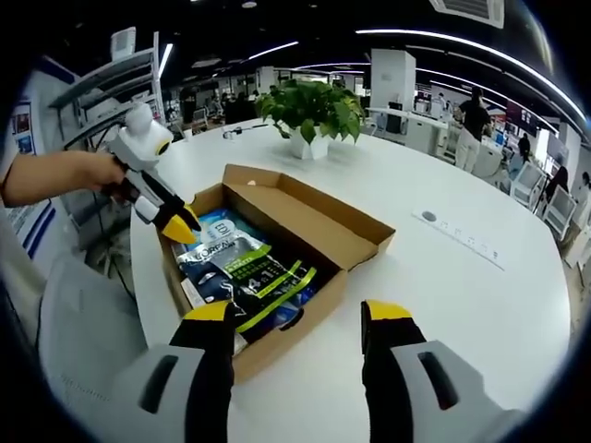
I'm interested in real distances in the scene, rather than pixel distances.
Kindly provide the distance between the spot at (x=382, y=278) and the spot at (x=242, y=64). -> Approximately 7.165 m
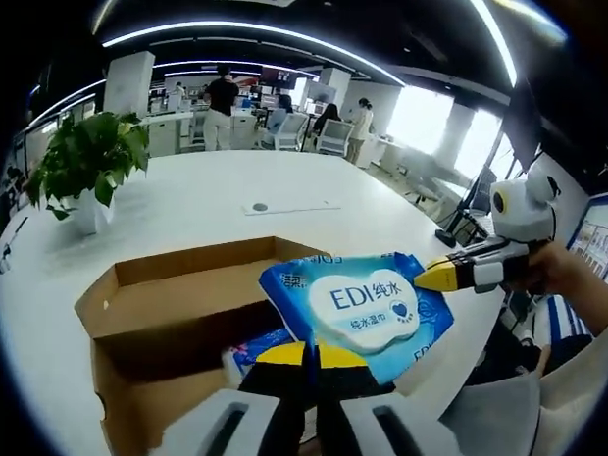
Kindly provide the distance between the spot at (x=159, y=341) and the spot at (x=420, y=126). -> Approximately 5.259 m
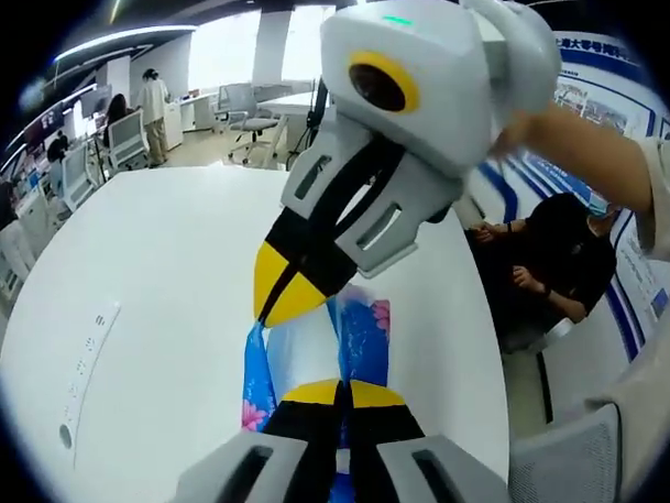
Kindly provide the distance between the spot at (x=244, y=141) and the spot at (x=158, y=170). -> Approximately 2.438 m
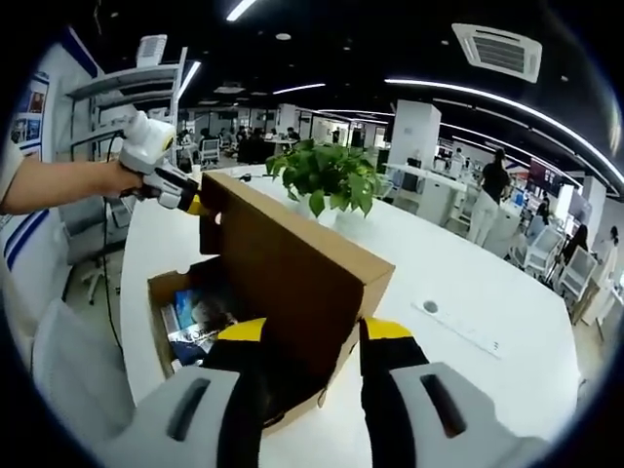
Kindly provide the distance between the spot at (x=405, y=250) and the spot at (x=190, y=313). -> Approximately 0.627 m
